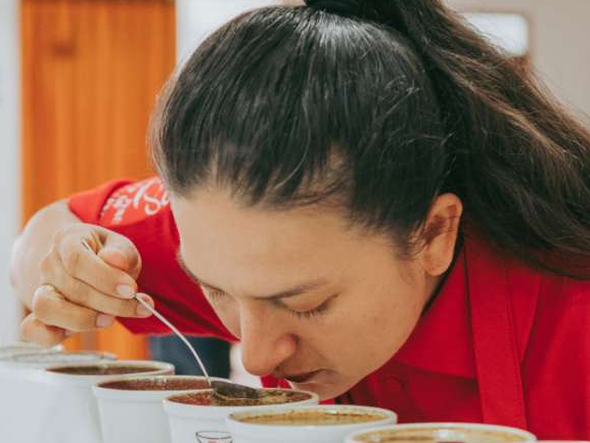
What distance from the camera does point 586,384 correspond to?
89cm

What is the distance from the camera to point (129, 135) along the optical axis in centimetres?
504

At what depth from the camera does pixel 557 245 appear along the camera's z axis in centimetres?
93

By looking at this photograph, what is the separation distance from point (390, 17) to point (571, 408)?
0.46 meters

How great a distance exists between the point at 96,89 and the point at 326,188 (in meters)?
4.39

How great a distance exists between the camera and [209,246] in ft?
2.80

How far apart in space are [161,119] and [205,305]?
16.4 inches

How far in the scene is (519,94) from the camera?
1038 mm

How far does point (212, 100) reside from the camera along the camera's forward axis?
2.78 feet

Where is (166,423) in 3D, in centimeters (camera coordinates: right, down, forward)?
(-13, 20, 88)

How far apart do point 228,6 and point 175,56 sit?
17.5 inches

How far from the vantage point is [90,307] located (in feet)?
3.54

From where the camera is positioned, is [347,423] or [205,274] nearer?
[347,423]

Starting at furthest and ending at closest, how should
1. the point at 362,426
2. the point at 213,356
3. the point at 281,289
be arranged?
the point at 213,356 > the point at 281,289 > the point at 362,426

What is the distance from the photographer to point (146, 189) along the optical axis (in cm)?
137

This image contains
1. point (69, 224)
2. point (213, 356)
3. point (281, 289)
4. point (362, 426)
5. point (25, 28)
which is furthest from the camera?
point (25, 28)

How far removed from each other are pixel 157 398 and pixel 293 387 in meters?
0.20

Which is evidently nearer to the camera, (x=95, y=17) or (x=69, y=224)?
(x=69, y=224)

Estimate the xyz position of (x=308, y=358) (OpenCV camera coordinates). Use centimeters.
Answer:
(1, 14, 92)

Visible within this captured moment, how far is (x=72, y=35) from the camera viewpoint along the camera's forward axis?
496 centimetres

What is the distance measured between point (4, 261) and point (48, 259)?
12.4 feet

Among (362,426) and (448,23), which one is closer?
(362,426)

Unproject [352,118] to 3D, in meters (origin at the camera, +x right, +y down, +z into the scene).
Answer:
(0.05, -0.10, 0.84)
